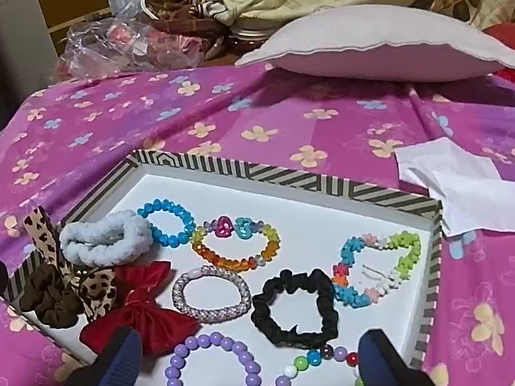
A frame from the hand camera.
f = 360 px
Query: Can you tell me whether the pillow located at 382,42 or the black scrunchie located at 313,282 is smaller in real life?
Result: the black scrunchie
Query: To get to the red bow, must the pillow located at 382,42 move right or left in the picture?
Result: left
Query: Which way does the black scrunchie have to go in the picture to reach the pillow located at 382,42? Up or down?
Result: up
